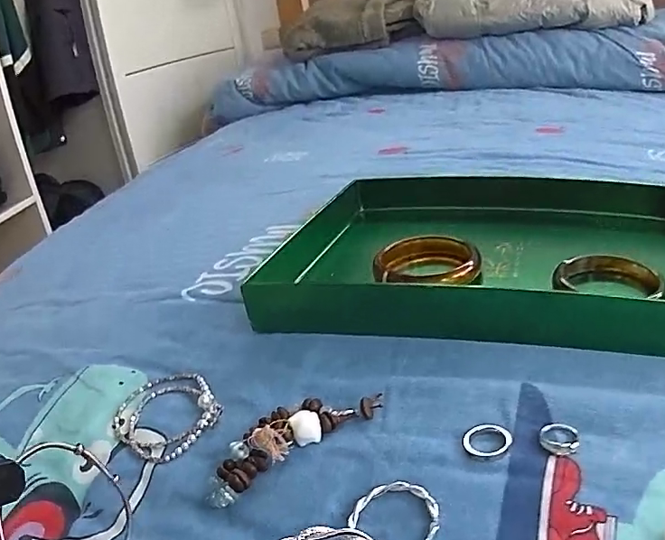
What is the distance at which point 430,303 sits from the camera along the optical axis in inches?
12.24

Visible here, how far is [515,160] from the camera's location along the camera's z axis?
26.34 inches

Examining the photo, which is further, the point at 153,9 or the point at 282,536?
the point at 153,9

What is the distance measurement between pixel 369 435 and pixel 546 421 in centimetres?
8.5

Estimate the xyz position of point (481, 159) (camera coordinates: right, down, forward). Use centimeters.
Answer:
(18.3, -14.8, 68.9)

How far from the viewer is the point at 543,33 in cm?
125.6

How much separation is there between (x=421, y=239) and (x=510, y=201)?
0.124 m

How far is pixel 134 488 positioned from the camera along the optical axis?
0.271 m

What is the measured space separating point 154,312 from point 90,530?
218 mm

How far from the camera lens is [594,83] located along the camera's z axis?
1211mm

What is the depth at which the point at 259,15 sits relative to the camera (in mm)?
2056

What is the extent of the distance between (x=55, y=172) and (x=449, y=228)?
168.0 centimetres

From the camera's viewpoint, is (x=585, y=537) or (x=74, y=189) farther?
(x=74, y=189)

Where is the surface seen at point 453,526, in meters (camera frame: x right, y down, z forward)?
(0.048, 0.101, 0.201)

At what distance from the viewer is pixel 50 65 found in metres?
1.382

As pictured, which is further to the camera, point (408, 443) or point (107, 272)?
point (107, 272)

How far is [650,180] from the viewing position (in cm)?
56.2

